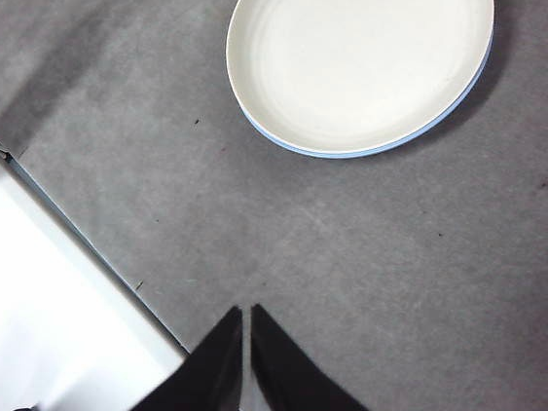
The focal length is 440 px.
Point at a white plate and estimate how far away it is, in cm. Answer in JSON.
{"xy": [346, 69], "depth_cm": 35.9}
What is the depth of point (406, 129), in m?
0.313
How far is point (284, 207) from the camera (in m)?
0.352
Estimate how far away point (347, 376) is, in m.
0.300
